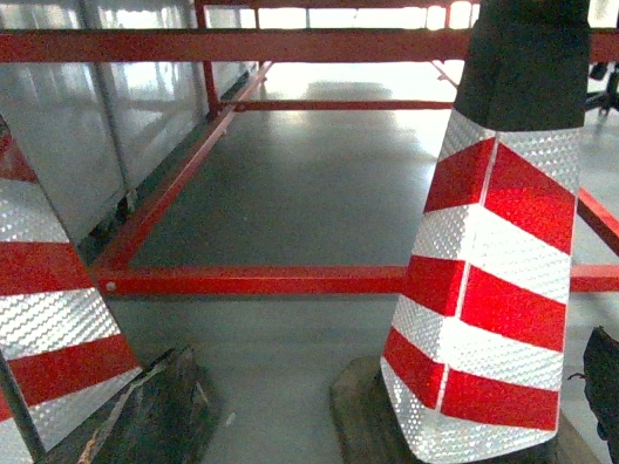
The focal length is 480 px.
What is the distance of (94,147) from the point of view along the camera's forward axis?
1220 millimetres

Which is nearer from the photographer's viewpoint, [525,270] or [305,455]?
[525,270]

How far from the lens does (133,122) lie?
1.436 meters

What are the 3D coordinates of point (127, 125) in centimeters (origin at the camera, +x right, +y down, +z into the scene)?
(-51.3, -29.9, 140.0)

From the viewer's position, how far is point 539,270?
495mm

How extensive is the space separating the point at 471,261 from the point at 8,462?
0.512m

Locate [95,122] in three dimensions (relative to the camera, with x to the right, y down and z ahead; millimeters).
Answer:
(-526, -270, 1227)

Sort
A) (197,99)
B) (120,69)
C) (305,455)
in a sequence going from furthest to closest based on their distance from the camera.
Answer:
(197,99), (120,69), (305,455)

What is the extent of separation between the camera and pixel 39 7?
1.011m

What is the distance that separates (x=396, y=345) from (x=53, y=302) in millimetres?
434

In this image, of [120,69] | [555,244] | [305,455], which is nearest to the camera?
[555,244]

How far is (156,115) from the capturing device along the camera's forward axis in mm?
1612

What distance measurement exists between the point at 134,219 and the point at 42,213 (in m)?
0.621

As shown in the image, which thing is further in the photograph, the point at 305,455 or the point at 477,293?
the point at 305,455

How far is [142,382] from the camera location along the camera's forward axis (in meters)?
0.081

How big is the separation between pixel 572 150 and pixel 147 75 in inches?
54.37

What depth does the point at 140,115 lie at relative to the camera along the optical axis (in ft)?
4.867

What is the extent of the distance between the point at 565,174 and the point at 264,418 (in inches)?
23.12

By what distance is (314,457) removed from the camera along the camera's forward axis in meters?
0.706

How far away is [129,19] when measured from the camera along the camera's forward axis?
138.5 centimetres

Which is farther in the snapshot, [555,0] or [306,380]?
[306,380]

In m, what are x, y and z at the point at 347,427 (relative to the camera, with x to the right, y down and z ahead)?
(0.059, 0.306, 0.724)

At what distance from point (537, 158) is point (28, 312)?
54.0 cm
